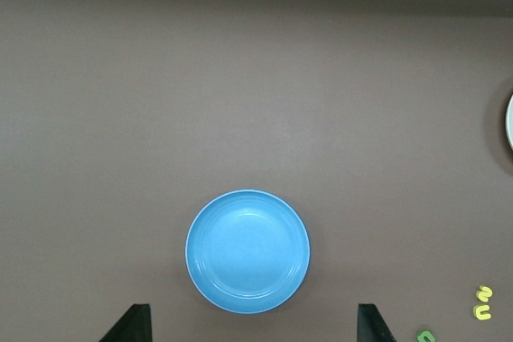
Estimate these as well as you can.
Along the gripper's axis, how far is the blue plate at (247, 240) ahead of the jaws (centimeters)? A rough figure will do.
41
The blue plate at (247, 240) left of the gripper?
Yep.
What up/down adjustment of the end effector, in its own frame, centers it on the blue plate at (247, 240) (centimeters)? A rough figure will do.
down: 7
